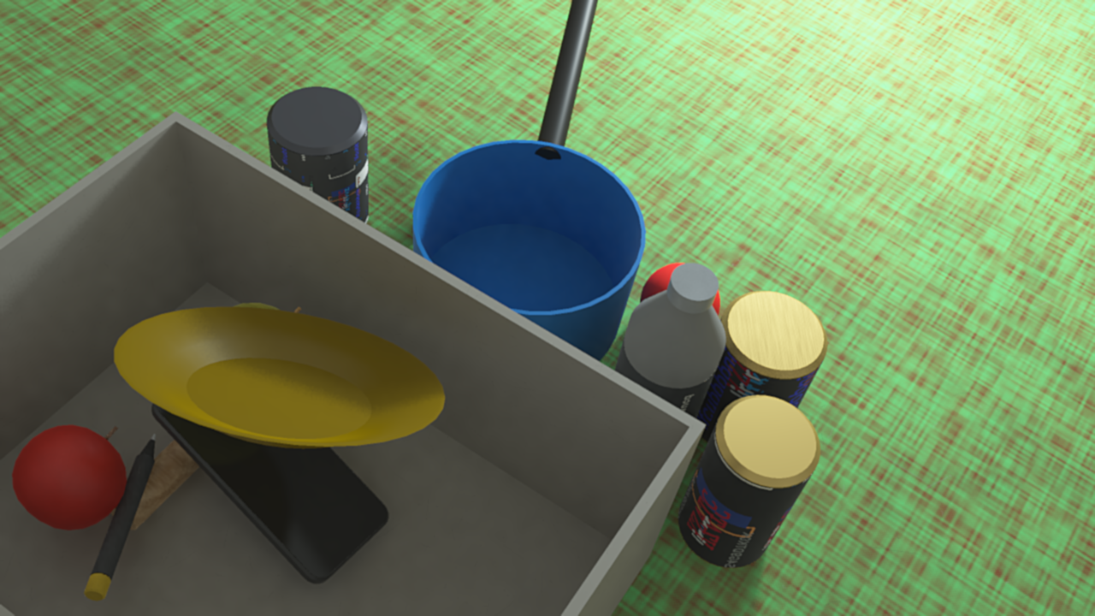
> How far does the camera sit from the phone at pixel [287, 494]?
72.3 centimetres
> The spot at [725, 295] vs the can at pixel [765, 353]: is the first one farther from the camera? (Y/N)
Y
> what is distance of the spot at [12, 100] to the camera
96.0 centimetres
> Work out how far the phone at pixel [287, 494] is from the spot at [725, 295].
39.1 centimetres
> How far away from the viewer does the spot at [639, 21] sit?
112.6 centimetres
> Distance of the spot at [205, 454] relative to the can at pixel [765, 353]?
36.8 centimetres
